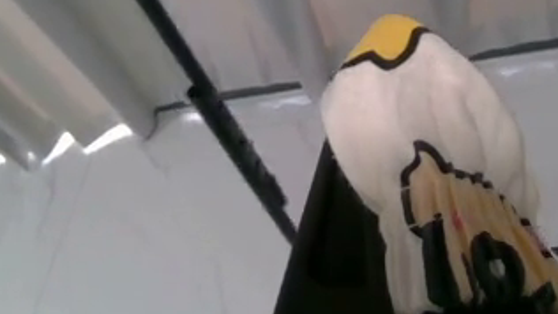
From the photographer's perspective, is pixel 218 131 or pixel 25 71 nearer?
pixel 218 131

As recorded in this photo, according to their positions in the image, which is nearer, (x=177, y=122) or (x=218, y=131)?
(x=218, y=131)

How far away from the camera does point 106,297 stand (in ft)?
4.880

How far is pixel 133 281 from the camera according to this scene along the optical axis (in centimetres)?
148.9

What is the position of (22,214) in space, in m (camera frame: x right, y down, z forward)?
(-0.745, 0.165, 1.756)

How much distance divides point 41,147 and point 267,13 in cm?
86.7

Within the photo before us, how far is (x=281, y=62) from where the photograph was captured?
1.612m

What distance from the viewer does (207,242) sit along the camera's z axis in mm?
1481

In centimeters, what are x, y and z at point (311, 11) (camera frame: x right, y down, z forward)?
(8.9, -38.2, 148.4)

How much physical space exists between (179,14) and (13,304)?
0.871 metres

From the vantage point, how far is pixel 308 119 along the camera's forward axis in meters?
1.613

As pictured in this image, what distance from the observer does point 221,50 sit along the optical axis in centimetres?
161.8

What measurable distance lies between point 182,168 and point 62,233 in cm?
37.5

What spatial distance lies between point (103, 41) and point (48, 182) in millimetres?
487

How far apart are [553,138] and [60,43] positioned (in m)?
1.246

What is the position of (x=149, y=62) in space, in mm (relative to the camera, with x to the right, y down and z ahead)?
(-366, -272, 1669)

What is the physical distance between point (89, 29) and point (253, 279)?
79.5 centimetres

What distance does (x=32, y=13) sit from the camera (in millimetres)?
1408

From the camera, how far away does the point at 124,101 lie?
66.51 inches

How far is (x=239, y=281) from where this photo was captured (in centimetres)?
138.7
